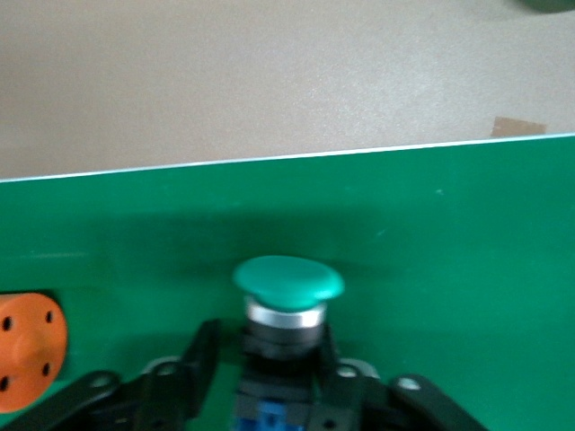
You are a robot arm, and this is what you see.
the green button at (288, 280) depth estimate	13.0 centimetres.
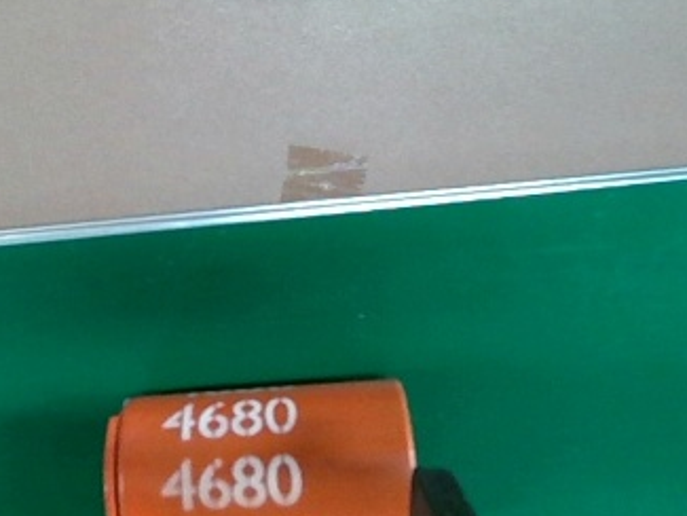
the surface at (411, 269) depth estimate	24.0 centimetres.
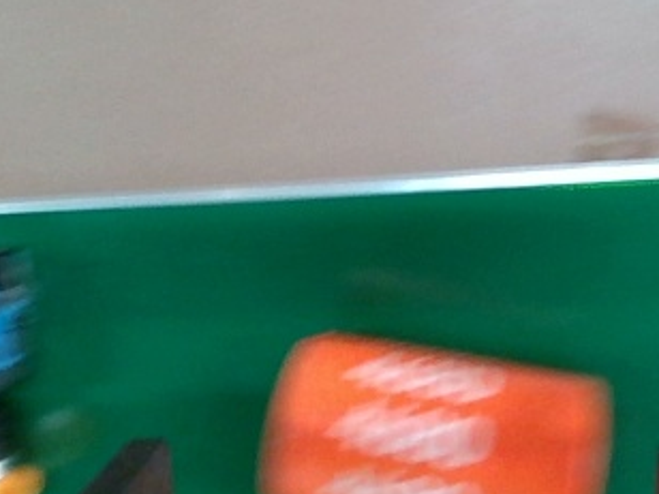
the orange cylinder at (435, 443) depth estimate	20.6 centimetres.
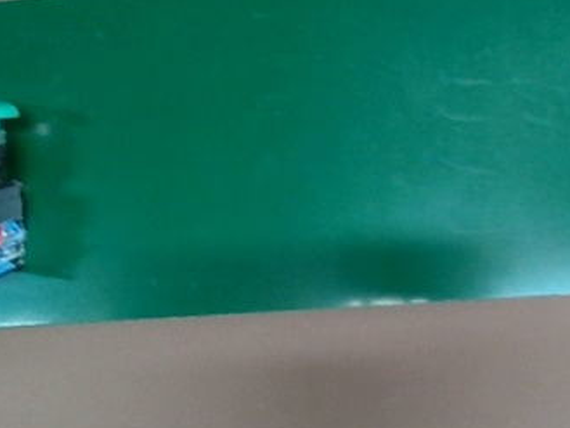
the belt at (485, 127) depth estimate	27.7 centimetres.
